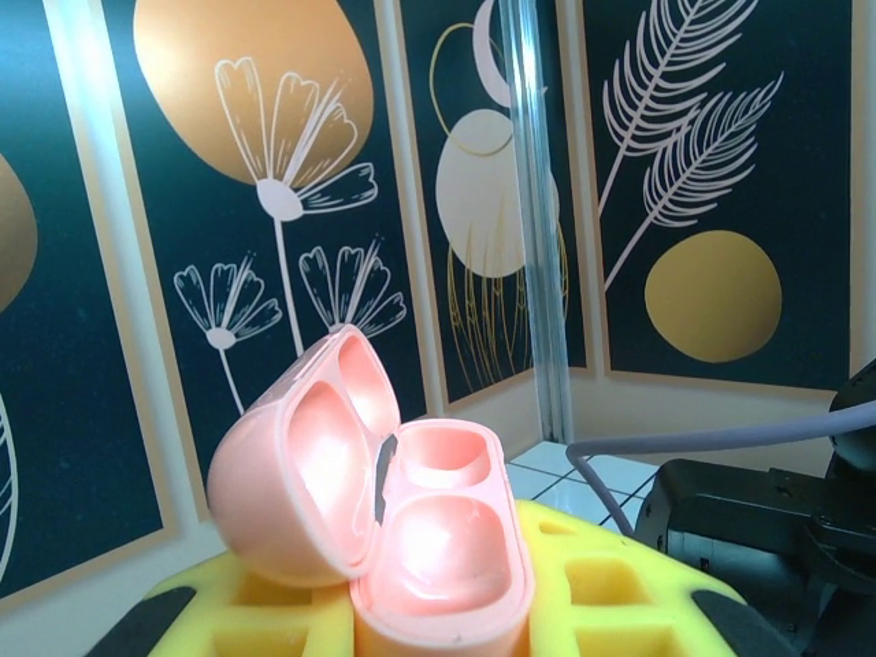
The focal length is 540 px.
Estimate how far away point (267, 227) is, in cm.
57.4
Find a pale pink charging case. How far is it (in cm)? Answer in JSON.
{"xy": [442, 585], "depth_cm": 6.7}
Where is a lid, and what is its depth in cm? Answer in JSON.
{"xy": [290, 479], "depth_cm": 5.4}
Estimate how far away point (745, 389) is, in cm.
72.3
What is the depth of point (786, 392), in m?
0.688
